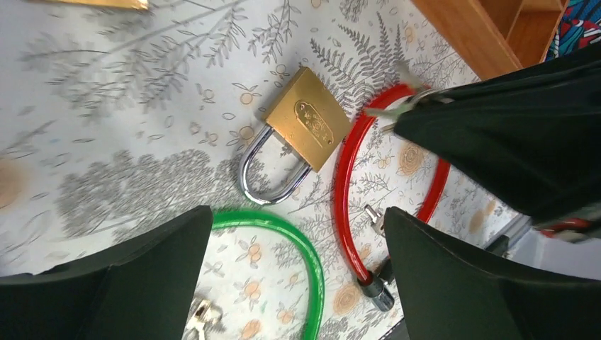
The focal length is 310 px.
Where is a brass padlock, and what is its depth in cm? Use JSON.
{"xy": [305, 116], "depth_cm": 22.3}
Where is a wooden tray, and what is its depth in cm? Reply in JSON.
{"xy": [497, 31], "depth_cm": 27.1}
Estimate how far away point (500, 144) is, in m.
0.142
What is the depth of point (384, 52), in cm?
27.1
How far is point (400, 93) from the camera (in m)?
0.288
